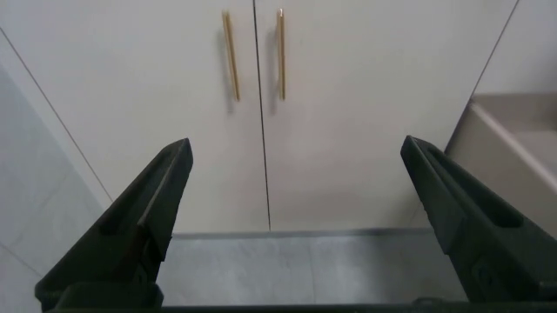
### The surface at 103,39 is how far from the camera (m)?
About 0.450 metres.

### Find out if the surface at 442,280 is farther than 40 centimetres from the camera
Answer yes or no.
Yes.

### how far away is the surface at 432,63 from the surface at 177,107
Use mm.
Straight line: 479 millimetres.

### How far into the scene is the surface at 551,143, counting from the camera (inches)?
28.9 inches from the camera.

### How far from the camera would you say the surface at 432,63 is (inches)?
Roughly 19.7 inches from the viewpoint.

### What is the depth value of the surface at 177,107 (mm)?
The depth is 543 millimetres.

